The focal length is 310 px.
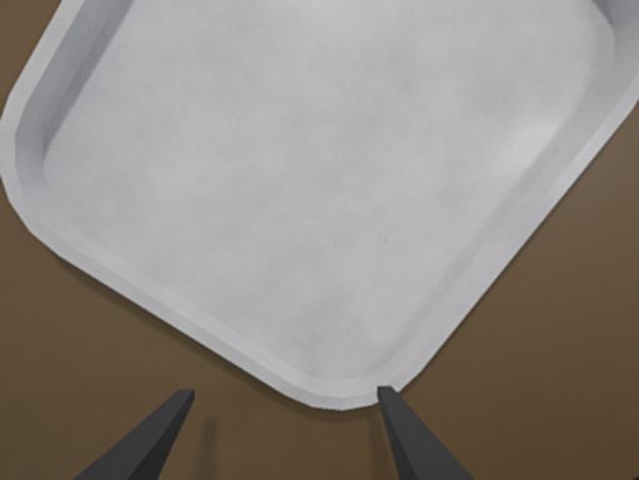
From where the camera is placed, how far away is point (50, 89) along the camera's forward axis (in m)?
0.127

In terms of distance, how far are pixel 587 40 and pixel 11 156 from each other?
253 millimetres

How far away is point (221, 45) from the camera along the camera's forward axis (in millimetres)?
134

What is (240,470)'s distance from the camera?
17.0 centimetres

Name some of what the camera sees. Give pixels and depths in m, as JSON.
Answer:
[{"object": "tray", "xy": [311, 164], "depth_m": 0.143}]

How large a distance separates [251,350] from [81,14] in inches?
6.12

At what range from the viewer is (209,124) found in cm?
13.8

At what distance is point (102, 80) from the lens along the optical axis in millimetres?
134

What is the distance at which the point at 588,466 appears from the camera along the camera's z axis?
0.180 meters

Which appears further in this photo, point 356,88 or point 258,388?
point 258,388

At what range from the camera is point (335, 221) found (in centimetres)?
14.8

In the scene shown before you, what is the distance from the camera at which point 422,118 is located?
142mm

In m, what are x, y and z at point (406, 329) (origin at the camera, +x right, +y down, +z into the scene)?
(0.045, 0.046, 0.158)

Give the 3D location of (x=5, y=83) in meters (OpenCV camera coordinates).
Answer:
(-0.138, -0.069, 0.135)

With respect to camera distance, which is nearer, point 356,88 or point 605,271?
point 356,88

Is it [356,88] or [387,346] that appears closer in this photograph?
[356,88]

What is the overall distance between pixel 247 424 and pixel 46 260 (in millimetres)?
130

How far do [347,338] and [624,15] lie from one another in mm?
191
